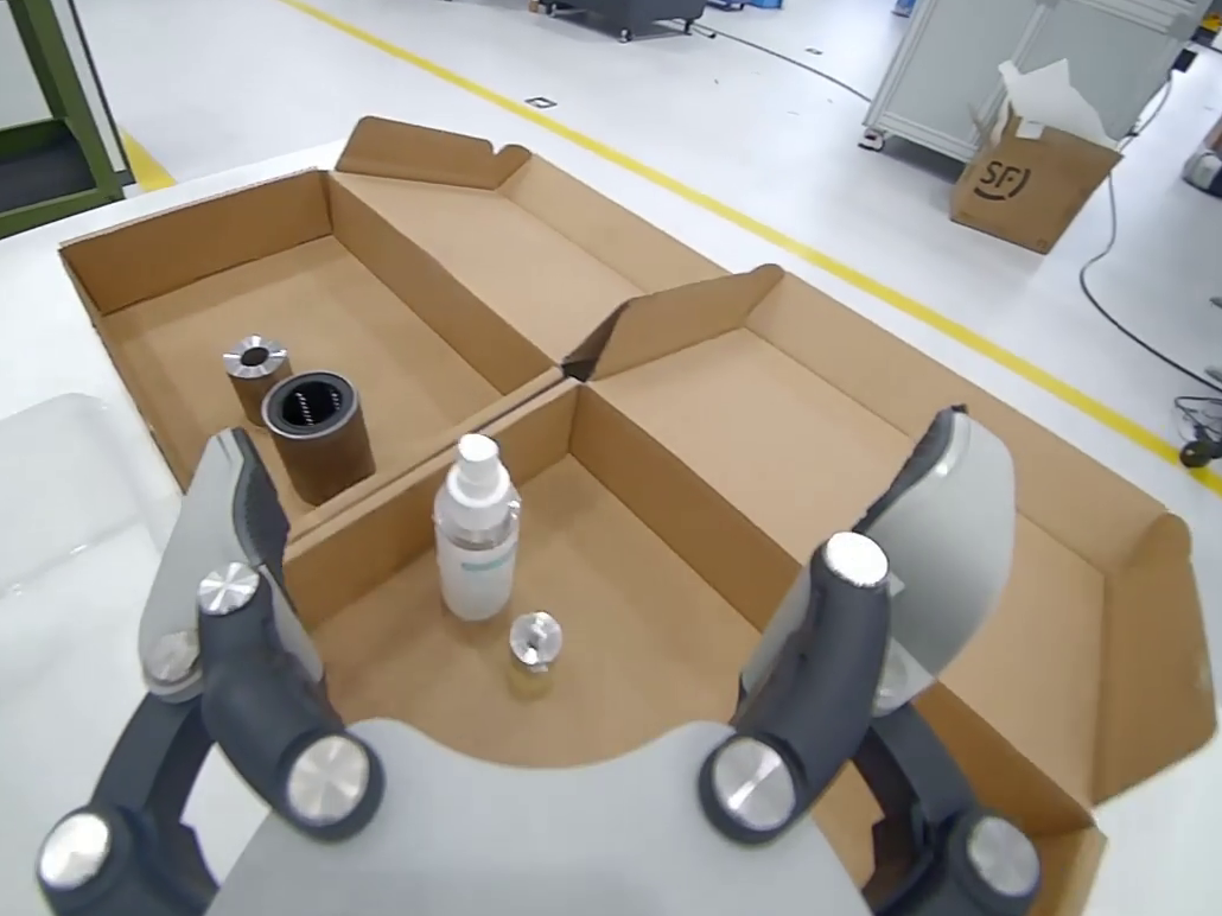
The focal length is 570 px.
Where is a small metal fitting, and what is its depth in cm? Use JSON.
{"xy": [538, 638], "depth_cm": 26.2}
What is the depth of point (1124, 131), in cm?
175.3
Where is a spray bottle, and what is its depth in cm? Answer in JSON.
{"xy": [475, 547], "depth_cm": 25.1}
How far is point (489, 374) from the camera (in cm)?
42.5
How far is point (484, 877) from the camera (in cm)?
5.0
